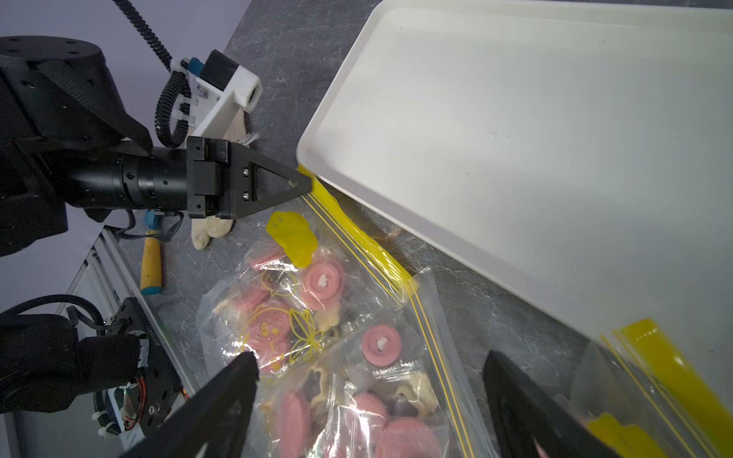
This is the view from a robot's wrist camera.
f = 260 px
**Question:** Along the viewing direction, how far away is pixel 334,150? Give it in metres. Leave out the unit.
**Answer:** 0.312

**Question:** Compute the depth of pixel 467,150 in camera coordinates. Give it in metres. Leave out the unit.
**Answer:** 0.242

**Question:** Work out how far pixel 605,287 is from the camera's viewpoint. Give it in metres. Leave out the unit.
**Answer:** 0.175

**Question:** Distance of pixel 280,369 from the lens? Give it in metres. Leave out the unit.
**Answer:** 0.240

